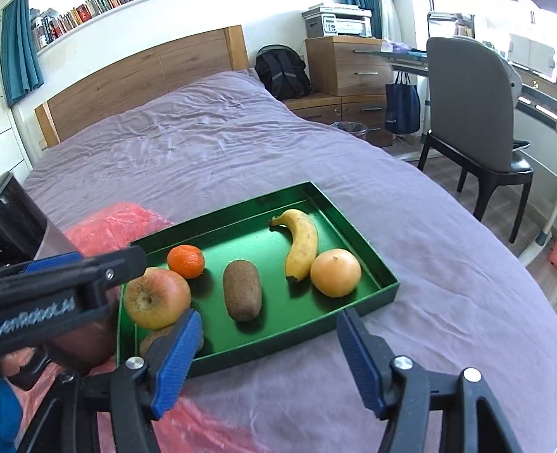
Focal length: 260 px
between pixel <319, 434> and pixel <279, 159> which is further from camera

pixel <279, 159>

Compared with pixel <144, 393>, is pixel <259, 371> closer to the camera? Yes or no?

no

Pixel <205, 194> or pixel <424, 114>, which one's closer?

pixel <205, 194>

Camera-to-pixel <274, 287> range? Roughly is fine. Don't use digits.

two hundred eighty-three millimetres

